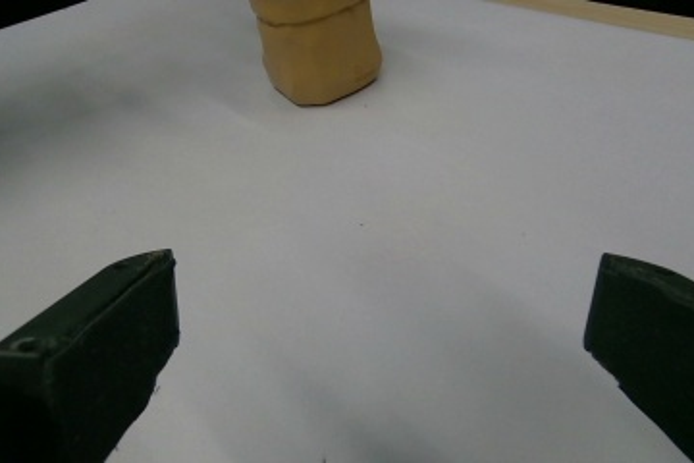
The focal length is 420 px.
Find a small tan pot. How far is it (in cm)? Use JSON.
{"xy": [320, 45], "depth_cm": 26.4}
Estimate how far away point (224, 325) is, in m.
0.185
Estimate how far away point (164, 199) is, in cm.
24.9
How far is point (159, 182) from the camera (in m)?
0.261
